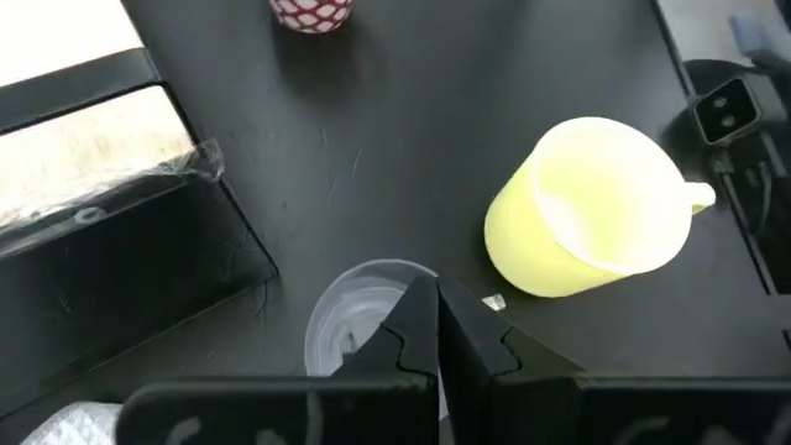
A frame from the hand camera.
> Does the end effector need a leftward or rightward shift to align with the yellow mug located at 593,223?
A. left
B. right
B
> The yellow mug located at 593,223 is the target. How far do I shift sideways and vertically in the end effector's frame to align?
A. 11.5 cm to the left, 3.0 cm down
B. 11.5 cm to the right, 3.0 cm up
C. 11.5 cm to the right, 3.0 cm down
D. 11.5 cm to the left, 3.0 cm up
C
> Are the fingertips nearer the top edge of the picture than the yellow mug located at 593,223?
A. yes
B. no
B
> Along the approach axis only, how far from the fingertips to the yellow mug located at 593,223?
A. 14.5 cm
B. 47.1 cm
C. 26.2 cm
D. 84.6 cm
A
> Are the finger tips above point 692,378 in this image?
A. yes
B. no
A
